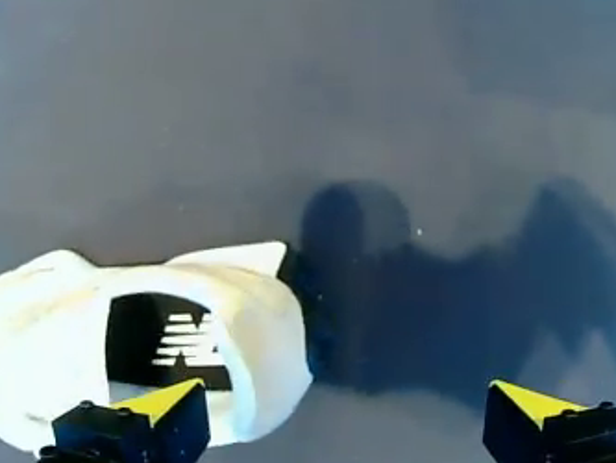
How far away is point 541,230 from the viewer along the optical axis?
0.238m

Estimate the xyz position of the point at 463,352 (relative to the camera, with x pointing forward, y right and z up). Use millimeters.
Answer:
(239, 104, -82)

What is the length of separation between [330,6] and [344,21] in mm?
16

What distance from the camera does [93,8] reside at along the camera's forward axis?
236mm

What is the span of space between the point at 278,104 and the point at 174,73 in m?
0.076

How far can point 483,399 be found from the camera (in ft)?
0.782

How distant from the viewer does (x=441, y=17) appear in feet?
0.775

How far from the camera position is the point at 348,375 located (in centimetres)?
23.9

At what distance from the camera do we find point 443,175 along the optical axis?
238 mm

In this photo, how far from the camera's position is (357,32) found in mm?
237

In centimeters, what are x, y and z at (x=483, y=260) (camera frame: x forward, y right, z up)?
(23.8, 11.6, -1.9)

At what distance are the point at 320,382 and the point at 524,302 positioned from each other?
5.93 inches

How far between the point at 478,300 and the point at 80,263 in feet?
0.887

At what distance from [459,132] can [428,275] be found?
3.80 inches

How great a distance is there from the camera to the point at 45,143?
0.780 ft

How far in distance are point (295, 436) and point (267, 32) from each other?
0.272m

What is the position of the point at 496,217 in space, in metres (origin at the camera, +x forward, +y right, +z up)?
(0.238, 0.125, 0.010)

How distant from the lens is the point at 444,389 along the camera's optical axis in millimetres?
239
